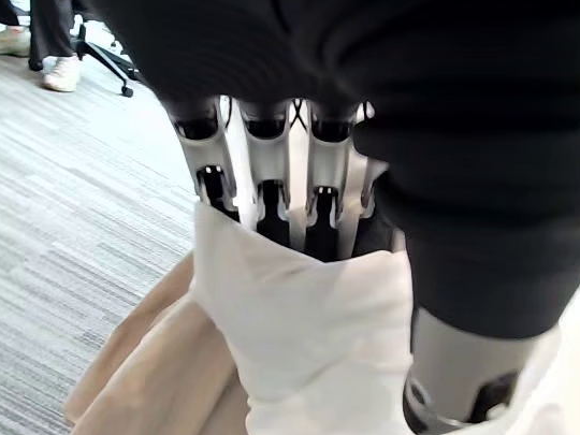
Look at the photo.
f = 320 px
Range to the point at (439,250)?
About 5.3 cm.
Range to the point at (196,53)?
About 6.0 cm.
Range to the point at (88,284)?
About 80.8 cm.
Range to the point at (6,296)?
About 70.3 cm.
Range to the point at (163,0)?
About 5.2 cm.
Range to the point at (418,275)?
About 6.0 cm.
